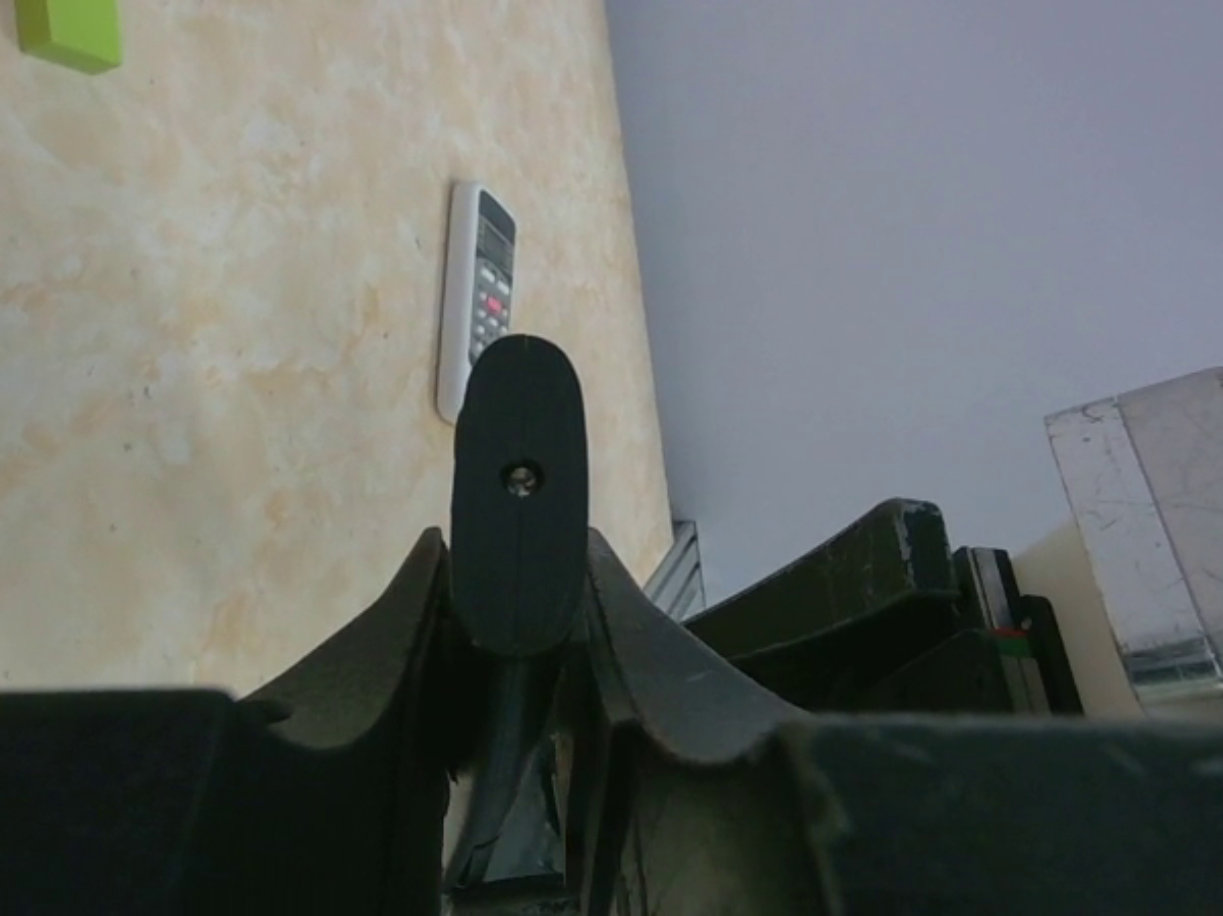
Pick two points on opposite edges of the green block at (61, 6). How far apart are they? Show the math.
Real span ≈ 2.8 cm
Edges: (16, 11), (116, 2)
Span in pixels = √((116 − 16)² + (11 − 2)²) = 100 px
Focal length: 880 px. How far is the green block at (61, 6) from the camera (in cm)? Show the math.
Distance from the camera = focal length × real span / span in pixels = 880 × 2.8 / 100 = 24.6 cm
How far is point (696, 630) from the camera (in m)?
0.200
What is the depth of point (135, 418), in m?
0.283
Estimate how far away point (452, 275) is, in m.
0.464
